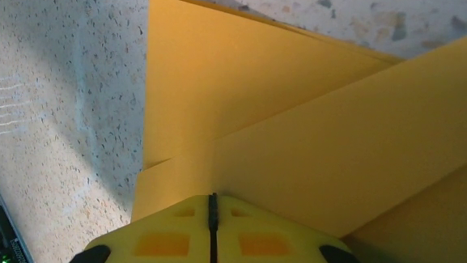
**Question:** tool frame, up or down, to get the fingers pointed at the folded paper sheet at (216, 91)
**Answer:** up

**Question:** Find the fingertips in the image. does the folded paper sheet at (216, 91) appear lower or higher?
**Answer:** higher

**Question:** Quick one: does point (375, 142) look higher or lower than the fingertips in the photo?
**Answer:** higher

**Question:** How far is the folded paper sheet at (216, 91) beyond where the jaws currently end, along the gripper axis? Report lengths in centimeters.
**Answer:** ~0.7 centimeters

